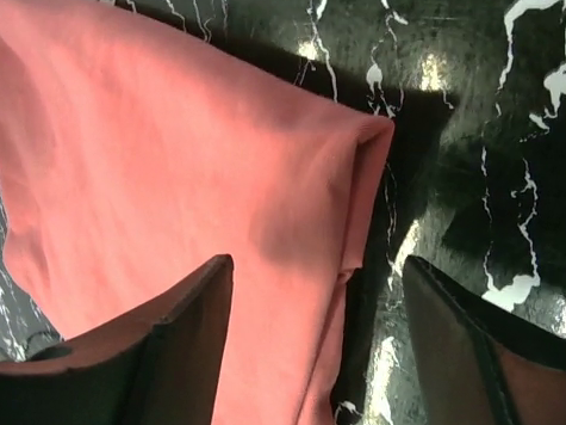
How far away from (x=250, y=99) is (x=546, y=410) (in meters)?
0.118

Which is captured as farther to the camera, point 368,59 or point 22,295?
point 22,295

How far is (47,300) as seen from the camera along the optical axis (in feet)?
1.068

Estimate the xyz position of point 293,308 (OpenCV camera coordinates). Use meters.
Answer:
(0.004, 0.033, 0.164)

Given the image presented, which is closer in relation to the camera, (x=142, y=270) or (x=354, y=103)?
(x=354, y=103)

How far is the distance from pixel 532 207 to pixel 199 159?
110 mm

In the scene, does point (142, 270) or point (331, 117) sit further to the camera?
point (142, 270)

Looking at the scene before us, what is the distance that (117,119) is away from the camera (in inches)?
7.79

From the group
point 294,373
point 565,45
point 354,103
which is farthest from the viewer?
point 294,373

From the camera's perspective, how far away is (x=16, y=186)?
30.8 cm

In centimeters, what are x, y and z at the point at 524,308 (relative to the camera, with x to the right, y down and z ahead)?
(7.6, 3.0, 14.2)

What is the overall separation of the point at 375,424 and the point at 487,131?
0.140 m

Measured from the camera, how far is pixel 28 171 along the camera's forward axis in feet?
0.966

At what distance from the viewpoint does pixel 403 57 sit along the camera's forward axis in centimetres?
14.0

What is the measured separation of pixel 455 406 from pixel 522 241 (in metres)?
0.065

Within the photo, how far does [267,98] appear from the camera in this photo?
5.73 inches

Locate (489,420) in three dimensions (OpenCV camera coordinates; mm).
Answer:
(33, 33, 72)

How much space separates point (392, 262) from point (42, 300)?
265 mm

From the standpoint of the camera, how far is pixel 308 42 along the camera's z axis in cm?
16.1

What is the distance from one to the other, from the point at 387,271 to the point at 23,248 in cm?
26.5

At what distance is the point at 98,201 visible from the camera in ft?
0.778

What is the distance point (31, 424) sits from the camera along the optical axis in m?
0.054

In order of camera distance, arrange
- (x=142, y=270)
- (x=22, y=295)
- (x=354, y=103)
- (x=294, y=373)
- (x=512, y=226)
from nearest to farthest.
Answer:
(x=512, y=226)
(x=354, y=103)
(x=294, y=373)
(x=142, y=270)
(x=22, y=295)
